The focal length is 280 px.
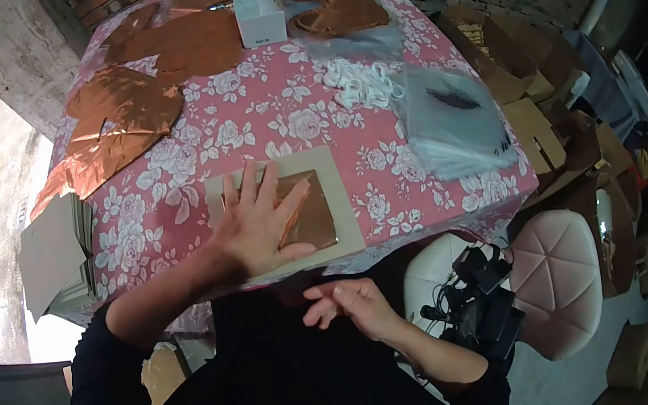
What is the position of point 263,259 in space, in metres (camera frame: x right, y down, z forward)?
(-0.070, 0.066, 0.309)

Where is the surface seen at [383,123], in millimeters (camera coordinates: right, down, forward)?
(98, -129, 428)

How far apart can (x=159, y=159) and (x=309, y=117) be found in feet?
0.837

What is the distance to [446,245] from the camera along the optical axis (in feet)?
2.272

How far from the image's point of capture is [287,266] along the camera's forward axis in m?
0.338

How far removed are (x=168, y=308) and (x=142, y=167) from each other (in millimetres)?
256

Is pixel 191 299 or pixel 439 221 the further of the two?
pixel 439 221

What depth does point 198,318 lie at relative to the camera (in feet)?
3.153

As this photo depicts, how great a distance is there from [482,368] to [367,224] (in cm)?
27.8

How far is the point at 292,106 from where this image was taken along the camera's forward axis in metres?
0.431

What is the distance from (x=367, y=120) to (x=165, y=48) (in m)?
0.499

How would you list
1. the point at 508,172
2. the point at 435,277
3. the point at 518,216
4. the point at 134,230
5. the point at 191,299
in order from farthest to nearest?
the point at 518,216, the point at 435,277, the point at 508,172, the point at 134,230, the point at 191,299

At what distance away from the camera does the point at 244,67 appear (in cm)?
45.9

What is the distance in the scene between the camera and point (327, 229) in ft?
1.172

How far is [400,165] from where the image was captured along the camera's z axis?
0.400 m

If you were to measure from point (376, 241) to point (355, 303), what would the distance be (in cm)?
8.9

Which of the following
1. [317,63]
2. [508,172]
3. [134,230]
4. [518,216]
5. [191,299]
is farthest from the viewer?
[518,216]

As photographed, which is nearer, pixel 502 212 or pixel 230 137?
pixel 230 137

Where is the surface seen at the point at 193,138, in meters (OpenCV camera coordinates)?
(-0.208, -0.107, 0.402)

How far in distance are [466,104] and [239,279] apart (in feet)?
1.618

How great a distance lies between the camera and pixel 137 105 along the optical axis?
420mm

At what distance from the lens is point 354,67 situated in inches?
16.93

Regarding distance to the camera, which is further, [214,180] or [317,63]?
[317,63]
